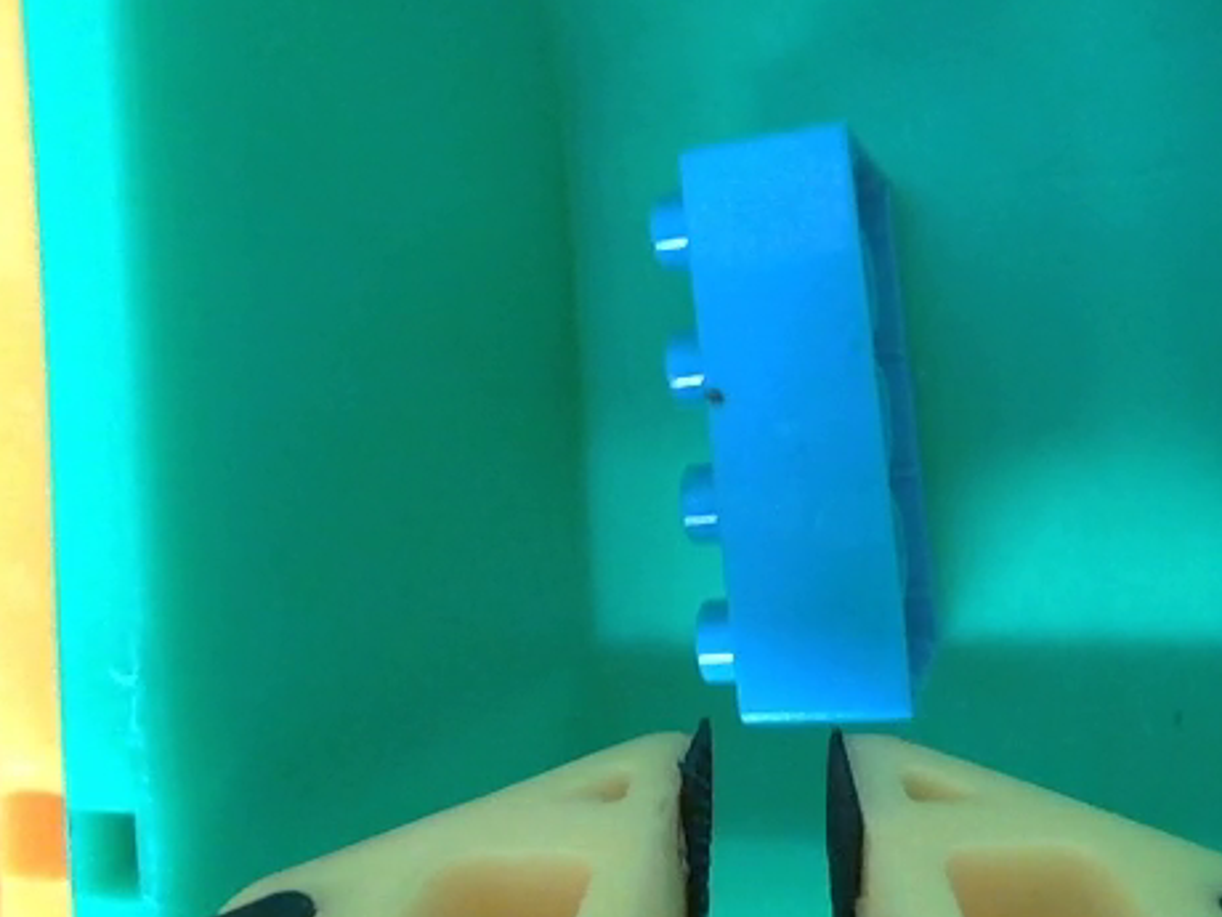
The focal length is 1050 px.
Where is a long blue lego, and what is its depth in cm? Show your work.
Location: (806, 495)
Edges: (763, 140), (825, 722)
Size in pixels = √((825 - 763)² + (722 - 140)²) = 585 px
Real size ≈ 6.2 cm
Distance from the camera = focal length × real size / size in pixels = 1050 × 6.2 / 585 = 11.1 cm
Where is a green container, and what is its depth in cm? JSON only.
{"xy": [1215, 38], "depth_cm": 12.8}
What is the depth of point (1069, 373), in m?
0.134
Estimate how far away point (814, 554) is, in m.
0.111
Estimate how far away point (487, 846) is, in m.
0.070
